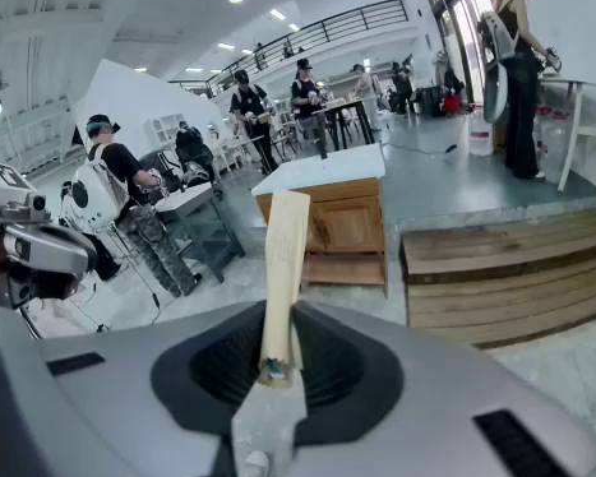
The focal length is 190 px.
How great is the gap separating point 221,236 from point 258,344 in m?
1.913

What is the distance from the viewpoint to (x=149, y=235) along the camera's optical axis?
1.261m

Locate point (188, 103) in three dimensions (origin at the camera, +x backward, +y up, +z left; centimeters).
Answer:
(-384.3, 349.6, 291.6)

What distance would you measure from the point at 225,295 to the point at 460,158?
2.615 metres

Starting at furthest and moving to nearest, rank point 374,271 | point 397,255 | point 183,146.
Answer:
point 183,146, point 397,255, point 374,271

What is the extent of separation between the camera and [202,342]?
67 mm

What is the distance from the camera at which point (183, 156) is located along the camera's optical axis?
2503mm

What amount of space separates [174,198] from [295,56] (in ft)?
19.642

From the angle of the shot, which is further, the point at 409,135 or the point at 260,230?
the point at 409,135

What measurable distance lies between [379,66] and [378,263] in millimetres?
5972

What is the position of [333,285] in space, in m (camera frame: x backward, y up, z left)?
(-1.310, -0.318, -0.241)

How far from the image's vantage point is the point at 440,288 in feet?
2.930

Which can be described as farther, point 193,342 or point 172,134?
point 172,134

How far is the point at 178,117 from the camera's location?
357.6cm

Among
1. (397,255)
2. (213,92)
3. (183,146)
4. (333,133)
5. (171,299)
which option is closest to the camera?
(397,255)

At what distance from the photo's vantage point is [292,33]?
3861 millimetres

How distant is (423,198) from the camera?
1.298 meters

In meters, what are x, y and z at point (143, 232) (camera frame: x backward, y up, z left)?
(-1.221, 0.004, 1.171)

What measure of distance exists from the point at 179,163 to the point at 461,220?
355.0 cm

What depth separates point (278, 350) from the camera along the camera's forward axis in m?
0.107

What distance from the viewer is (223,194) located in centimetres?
291.9

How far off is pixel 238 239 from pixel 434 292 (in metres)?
1.638

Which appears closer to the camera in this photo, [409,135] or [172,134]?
[409,135]
